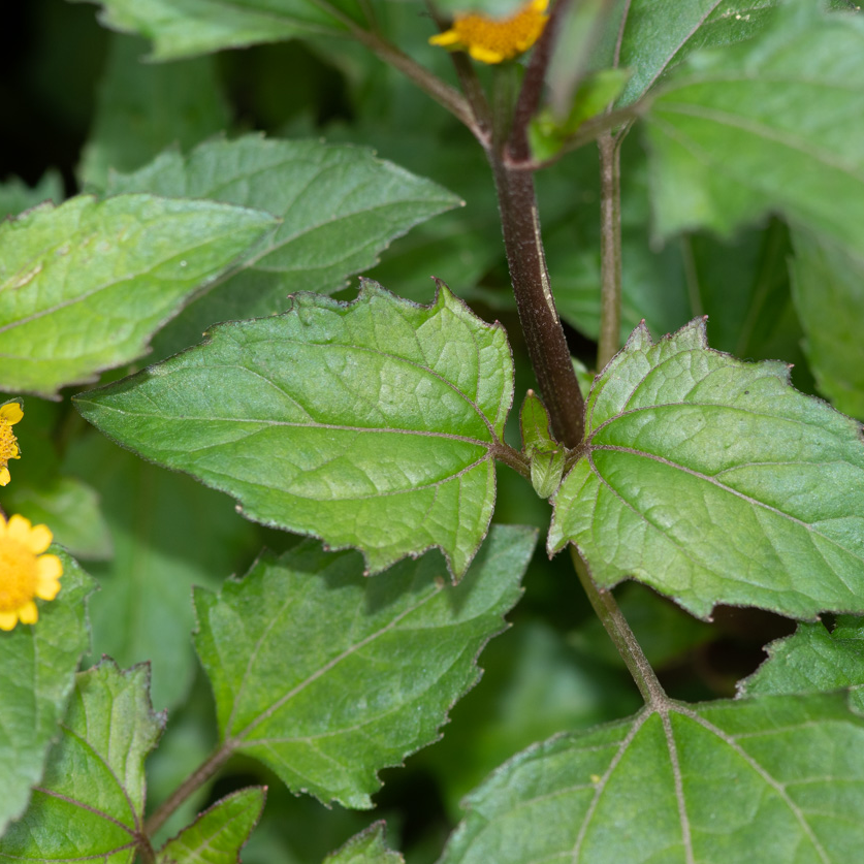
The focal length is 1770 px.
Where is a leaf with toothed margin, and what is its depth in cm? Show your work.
Position in the image: (336, 421)
Edges: (80, 400), (500, 434)
Size in pixels = sqrt((500 - 80)**2 + (434 - 400)**2) = 421 px
Physical size ~ 4.4 cm
Distance = focal length * physical size / size in pixels = 1770 * 4.4 / 421 = 18.5 cm
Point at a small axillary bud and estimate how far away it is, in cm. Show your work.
Position in the image: (541, 447)
Edges: (528, 390), (549, 498)
Size in pixels = sqrt((549 - 528)**2 + (498 - 390)**2) = 110 px
Physical size ~ 1.2 cm
Distance = focal length * physical size / size in pixels = 1770 * 1.2 / 110 = 19.3 cm
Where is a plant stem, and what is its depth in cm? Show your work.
Position in the image: (610, 249)
Edges: (599, 371), (610, 136)
Size in pixels = sqrt((610 - 599)**2 + (371 - 136)**2) = 235 px
Physical size ~ 2.8 cm
Distance = focal length * physical size / size in pixels = 1770 * 2.8 / 235 = 21.1 cm
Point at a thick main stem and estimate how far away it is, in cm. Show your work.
Position in the image: (538, 302)
Edges: (494, 152), (572, 447)
Size in pixels = sqrt((572 - 494)**2 + (447 - 152)**2) = 305 px
Physical size ~ 3.3 cm
Distance = focal length * physical size / size in pixels = 1770 * 3.3 / 305 = 19.2 cm
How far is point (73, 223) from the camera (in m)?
0.184
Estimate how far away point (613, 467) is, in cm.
19.2
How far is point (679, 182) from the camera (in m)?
0.163
